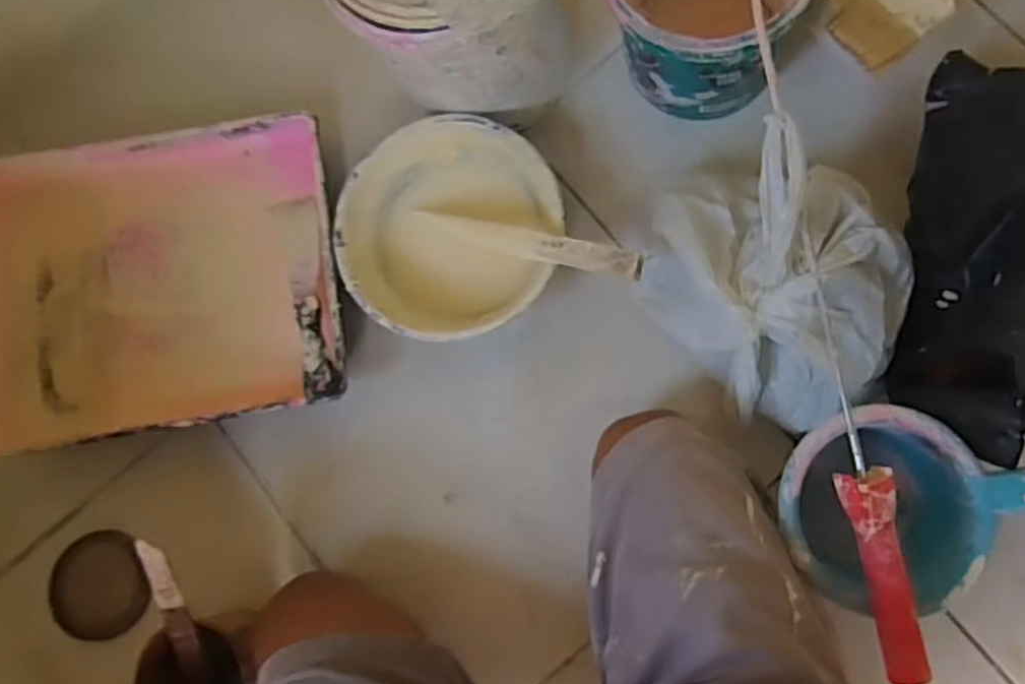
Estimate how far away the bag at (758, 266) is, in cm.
59.3
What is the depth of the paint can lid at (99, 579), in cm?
69.5
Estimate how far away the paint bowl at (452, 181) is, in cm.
69.0
